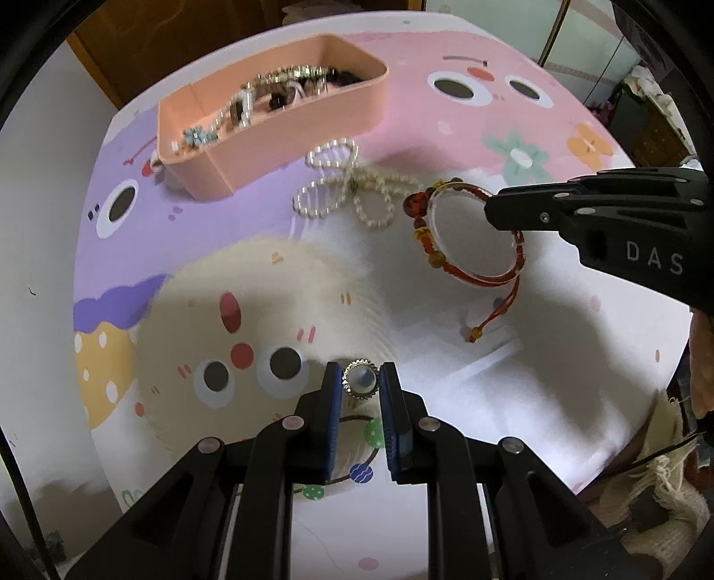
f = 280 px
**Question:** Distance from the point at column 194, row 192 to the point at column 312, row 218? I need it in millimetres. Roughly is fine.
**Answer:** Approx. 91 millimetres

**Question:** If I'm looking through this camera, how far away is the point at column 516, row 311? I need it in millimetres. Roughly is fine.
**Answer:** Approx. 144 millimetres

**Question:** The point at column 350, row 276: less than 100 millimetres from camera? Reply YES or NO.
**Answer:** NO

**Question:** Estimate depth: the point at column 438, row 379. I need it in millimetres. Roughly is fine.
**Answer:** Approx. 138 millimetres

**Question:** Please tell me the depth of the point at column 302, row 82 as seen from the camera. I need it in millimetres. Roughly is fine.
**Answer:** Approx. 167 millimetres

